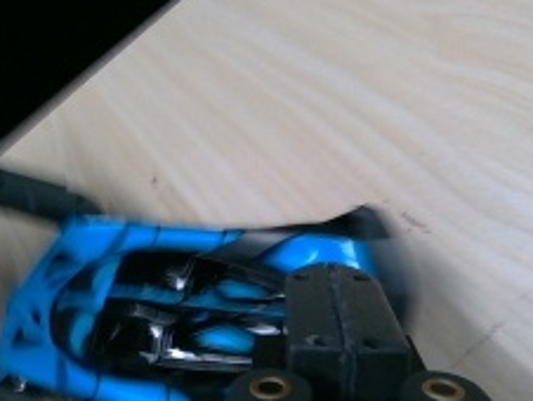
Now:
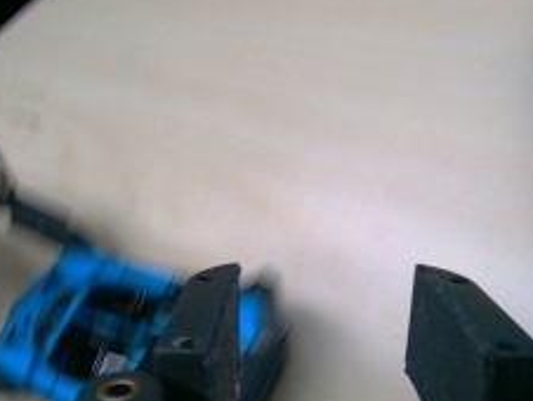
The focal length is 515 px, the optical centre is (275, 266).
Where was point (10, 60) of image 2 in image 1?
[153, 123]
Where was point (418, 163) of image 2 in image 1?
out of view
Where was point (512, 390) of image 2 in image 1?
on the gripper
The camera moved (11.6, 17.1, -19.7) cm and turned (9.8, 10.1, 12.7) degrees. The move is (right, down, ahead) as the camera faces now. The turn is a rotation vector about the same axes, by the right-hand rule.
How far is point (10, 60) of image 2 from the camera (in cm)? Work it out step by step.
Match in image 1: (153, 123)
Lens distortion: small
Corrected for the turn = (153, 123) rotated by (-9.8, -10.1, -12.7) degrees = (37, 249)
Shift in y = 249 − 60 = 189 px
Pixels from centre = 249 − 266 = -17 px
Depth = (focal length × move down − pixels from centre × move ahead) / shift = (515 × 17.1 − (-17) × (-19.7)) / 189 = (8806.5 − 334.9) / 189 = 8471.6 / 189 = 44.8 cm
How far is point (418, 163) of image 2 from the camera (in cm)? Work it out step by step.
Match in image 1: out of view, so can't triangulate
Depth by eye ≈ 21.5 cm
